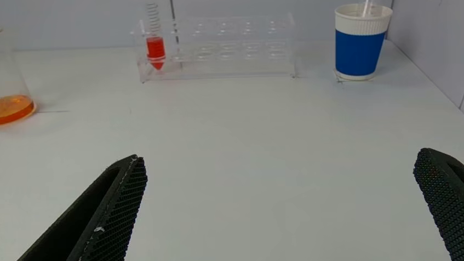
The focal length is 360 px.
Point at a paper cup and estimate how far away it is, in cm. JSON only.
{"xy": [361, 31], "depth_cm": 47.0}
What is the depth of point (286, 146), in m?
0.393
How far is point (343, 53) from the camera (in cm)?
50.2
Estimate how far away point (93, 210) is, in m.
0.098
